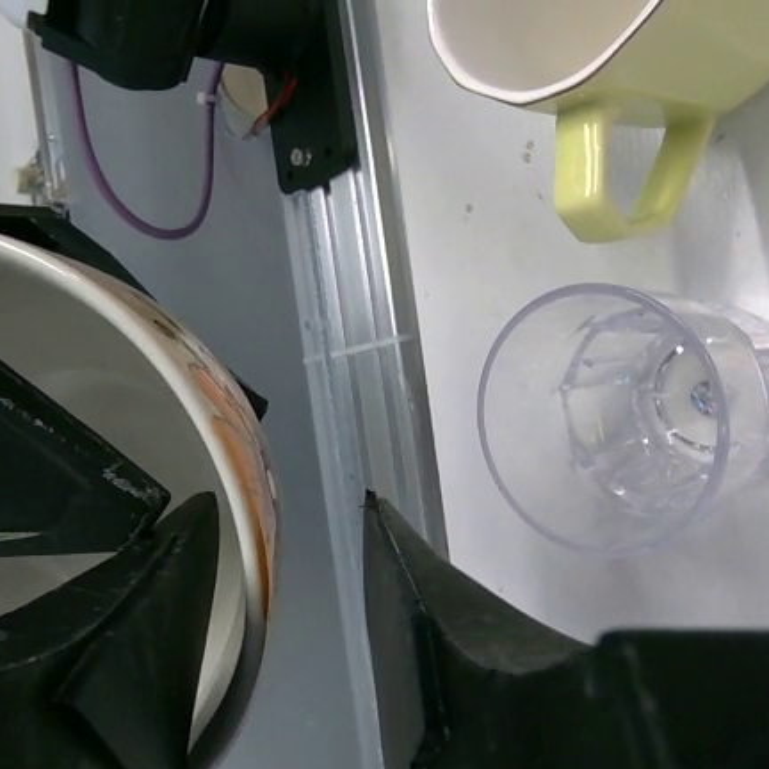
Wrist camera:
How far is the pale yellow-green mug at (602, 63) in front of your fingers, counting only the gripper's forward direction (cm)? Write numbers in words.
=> Ten centimetres
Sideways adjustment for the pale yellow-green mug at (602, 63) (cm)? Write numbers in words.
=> Eight centimetres to the right
